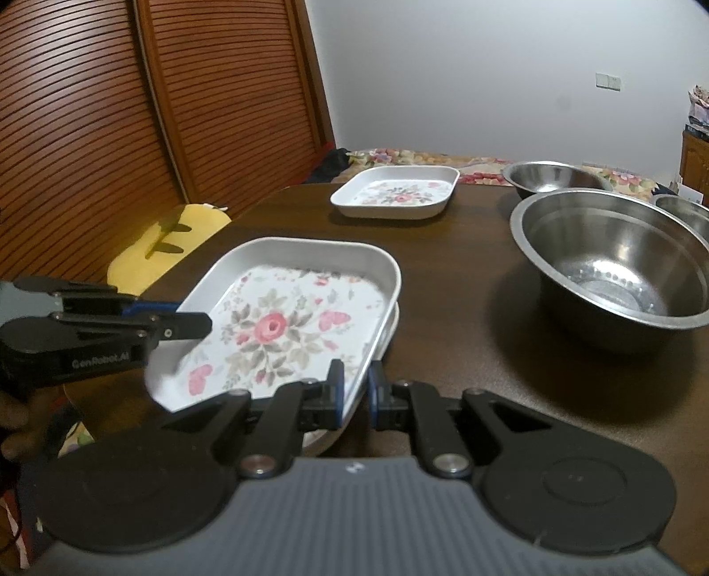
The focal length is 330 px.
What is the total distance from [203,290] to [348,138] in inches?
93.86

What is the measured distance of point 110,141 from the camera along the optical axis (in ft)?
1.961

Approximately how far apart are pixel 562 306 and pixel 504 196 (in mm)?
245

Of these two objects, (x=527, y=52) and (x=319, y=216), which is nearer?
(x=319, y=216)

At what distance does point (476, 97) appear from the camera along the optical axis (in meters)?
1.715

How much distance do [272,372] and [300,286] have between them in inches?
2.51

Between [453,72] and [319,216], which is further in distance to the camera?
[453,72]

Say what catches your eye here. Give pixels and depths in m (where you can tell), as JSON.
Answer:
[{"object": "smaller floral tray", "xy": [399, 193], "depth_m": 0.418}, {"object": "large white floral tray", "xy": [284, 328], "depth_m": 0.191}, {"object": "white plate", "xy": [392, 324]}]

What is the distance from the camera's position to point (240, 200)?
1036mm

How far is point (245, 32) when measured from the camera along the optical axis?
2.755ft

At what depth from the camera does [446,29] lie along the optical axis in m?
1.492

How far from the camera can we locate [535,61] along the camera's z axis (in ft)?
4.542

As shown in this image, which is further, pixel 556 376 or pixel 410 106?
pixel 410 106

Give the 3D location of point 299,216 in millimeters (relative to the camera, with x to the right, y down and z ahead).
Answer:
(-77, -98, 427)

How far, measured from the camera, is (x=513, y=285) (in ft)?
0.778

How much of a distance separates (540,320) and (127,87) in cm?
100.7

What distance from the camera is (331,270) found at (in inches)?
8.42

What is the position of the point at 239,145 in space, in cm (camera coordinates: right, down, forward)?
(-39.6, -48.8, 97.9)
